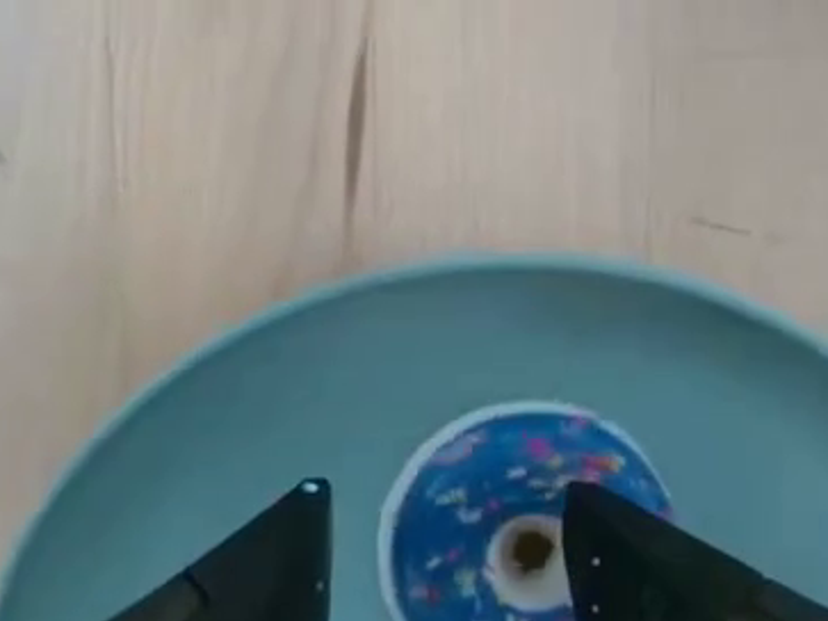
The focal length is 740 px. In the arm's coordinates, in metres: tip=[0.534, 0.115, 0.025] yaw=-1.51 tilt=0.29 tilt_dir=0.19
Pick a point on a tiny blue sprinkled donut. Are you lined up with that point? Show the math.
Tiny blue sprinkled donut: at (518, 544)
Going straight down, the gripper lands at: (446, 528)
Error right in the image ≈ 0.012 m
Error up in the image ≈ -0.003 m
Image right, in the arm's axes = (cos(yaw), sin(yaw)) = (cos(-1.51), sin(-1.51)) = (0.061, -0.998)
Image up, in the arm's axes = (-sin(yaw), cos(yaw)) = (0.998, 0.061)
Move = error right × image right + error up × image up = 0.012 × (0.061, -0.998) + (-0.003) × (0.998, 0.061) = (-0.002, -0.012) m
Goal = tip + move = (0.534, 0.115) + (-0.002, -0.012) = (0.532, 0.103) m
Length of the move = √((-0.002)² + (-0.012)²) = 0.012 m
Lined up (within 0.02 m)? 0.012 < 0.02, so yes
